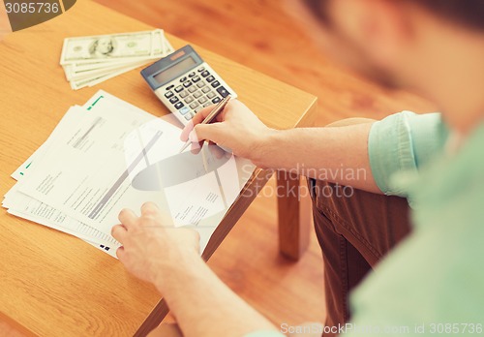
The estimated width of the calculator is 0.09 meters.
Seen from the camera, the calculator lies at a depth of 1.29 meters.
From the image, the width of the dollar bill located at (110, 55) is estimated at 0.06 meters.
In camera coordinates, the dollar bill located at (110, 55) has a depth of 1.32 meters.
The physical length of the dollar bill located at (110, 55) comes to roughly 0.15 meters.
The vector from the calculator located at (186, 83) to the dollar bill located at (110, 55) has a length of 0.12 meters.
